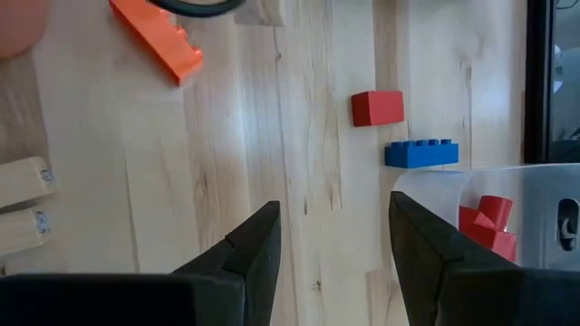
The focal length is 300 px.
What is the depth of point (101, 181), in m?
0.205
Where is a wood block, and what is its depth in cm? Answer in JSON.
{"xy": [27, 182], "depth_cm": 17.8}
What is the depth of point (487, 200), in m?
0.324
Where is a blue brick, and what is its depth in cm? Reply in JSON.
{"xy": [410, 154], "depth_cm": 26.5}
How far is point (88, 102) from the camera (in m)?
0.198
